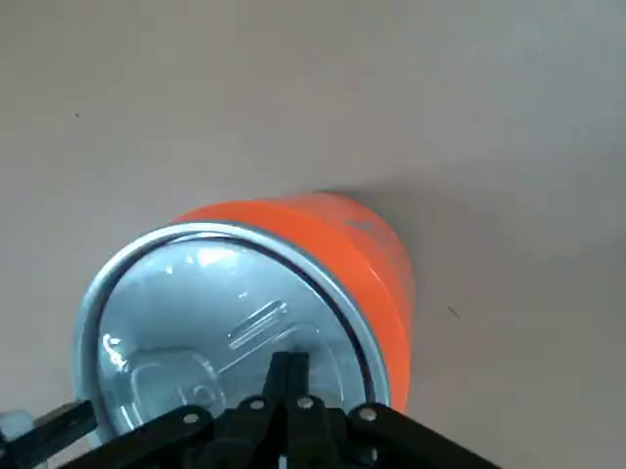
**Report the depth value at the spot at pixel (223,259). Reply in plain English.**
164mm, roughly.

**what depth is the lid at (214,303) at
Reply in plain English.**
The lid at (214,303) sits about 166mm away.

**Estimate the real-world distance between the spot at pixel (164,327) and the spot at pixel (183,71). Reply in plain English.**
About 305mm.

